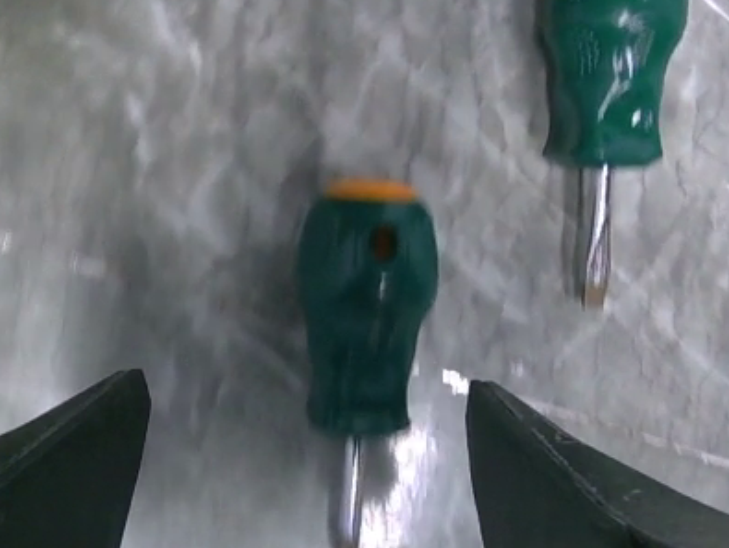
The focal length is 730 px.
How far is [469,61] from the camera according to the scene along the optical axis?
0.199 metres

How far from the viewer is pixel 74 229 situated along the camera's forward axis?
17.8 centimetres

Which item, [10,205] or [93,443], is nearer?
[93,443]

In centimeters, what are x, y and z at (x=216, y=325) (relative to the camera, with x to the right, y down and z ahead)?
(-3.8, 1.3, 18.4)

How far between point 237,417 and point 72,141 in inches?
3.19

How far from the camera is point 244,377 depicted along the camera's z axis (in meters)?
0.185

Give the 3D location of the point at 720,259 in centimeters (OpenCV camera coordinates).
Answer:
(10.3, -0.4, 21.3)

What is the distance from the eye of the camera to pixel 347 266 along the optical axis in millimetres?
161

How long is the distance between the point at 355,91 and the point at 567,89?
0.178 feet

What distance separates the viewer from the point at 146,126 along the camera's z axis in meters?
0.182

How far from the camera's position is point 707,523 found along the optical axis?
79 mm

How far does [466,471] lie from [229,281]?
0.082 meters

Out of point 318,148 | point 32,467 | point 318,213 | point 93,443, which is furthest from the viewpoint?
point 318,148

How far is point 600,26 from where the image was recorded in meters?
0.178

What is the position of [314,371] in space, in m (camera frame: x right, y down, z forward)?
(-0.012, 0.024, 0.173)

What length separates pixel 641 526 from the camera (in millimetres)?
76

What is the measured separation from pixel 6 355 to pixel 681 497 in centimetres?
15.4

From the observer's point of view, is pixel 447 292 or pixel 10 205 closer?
pixel 10 205

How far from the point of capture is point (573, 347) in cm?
20.4

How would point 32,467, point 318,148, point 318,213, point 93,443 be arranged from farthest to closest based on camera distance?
point 318,148, point 318,213, point 93,443, point 32,467

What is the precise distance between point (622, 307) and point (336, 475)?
9.3cm

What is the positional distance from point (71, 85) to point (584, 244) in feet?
0.464
